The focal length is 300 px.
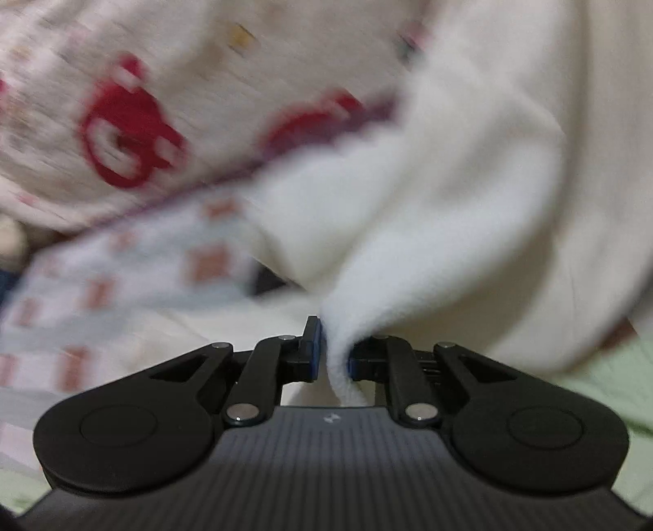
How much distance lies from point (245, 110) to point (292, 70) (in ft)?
0.339

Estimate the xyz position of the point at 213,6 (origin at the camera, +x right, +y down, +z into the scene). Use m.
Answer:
(-0.186, -0.395, 0.341)

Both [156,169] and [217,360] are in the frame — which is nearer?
[217,360]

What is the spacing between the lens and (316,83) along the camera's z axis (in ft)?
1.499

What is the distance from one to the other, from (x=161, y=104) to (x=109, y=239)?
0.271 m

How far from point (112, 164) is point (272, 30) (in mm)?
389

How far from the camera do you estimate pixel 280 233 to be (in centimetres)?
36.7

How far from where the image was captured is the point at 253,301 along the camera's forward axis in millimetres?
309

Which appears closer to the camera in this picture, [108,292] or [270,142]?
[108,292]

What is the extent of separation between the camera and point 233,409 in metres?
0.061

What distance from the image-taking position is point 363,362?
0.099m

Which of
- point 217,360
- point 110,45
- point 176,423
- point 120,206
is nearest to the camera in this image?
point 176,423

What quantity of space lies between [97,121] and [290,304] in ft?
1.678

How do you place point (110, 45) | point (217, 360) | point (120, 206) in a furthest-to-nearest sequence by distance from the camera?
point (120, 206) > point (110, 45) > point (217, 360)

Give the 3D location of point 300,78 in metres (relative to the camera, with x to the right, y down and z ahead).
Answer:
(-0.049, -0.292, 0.448)

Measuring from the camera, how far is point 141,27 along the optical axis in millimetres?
331

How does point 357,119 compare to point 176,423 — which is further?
point 357,119

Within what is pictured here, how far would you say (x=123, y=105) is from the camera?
40.6 centimetres

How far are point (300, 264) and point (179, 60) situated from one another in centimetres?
39.9

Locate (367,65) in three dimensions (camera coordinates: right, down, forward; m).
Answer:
(0.063, -0.321, 0.446)

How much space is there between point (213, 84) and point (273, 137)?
14.6 cm

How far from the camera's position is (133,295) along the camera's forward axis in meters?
0.352

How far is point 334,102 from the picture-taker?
0.482 m
